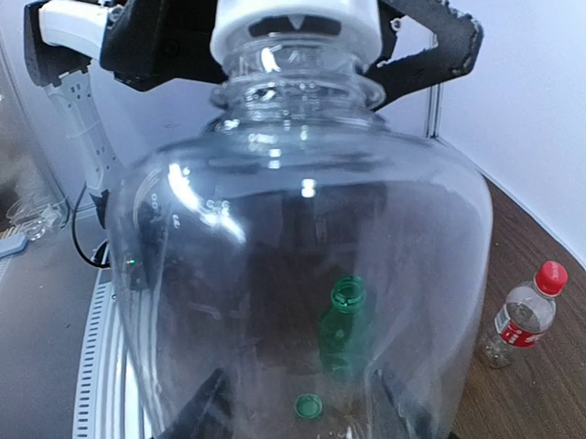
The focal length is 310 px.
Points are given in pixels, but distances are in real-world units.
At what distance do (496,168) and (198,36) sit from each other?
2.291 ft

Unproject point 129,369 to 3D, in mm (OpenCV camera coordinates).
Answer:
(-232, 210, 351)

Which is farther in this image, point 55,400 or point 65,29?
point 55,400

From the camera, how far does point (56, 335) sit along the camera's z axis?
39.0 centimetres

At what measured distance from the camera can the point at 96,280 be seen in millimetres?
484

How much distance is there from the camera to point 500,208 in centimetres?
52.1

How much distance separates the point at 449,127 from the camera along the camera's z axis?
73.4cm

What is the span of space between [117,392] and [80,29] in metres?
0.437

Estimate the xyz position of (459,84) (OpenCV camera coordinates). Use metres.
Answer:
(0.398, -0.328, 0.646)

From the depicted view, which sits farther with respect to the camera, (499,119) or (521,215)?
(499,119)

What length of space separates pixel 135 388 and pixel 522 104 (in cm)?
80.8

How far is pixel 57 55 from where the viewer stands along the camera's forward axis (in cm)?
28.5

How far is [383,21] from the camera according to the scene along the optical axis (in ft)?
0.347

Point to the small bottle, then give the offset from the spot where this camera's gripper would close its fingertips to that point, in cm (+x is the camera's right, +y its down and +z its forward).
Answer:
(521, 320), offset (22.3, 4.9, 15.2)

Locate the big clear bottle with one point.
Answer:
[302,275]

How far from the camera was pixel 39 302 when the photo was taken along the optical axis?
0.446 m

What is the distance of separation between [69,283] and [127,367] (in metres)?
0.258

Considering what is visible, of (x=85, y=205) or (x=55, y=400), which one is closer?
(x=55, y=400)

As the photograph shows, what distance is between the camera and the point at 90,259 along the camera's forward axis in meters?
0.529
